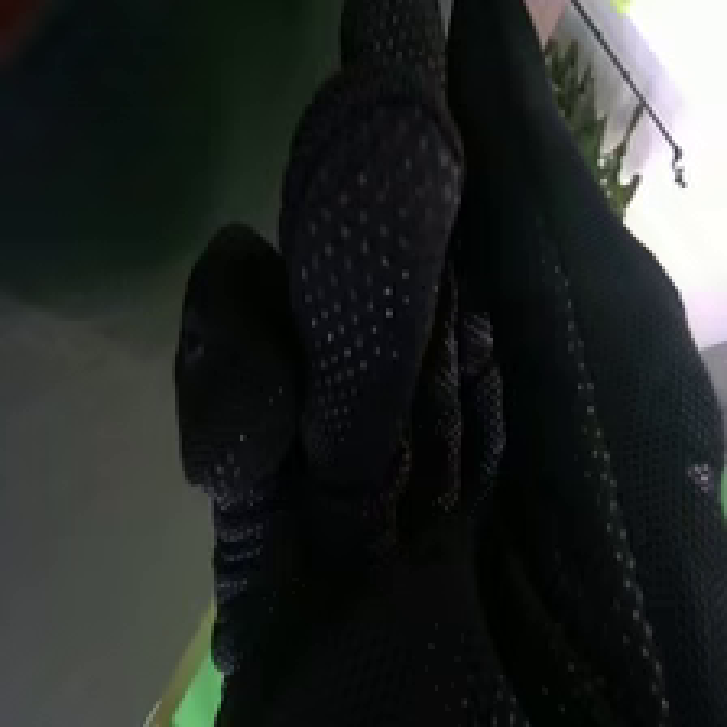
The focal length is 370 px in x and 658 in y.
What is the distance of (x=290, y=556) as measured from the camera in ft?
0.226

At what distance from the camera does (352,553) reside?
6.6 cm

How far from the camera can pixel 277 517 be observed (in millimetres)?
70

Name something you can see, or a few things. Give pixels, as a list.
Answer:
- leafy green sprig (585, 121)
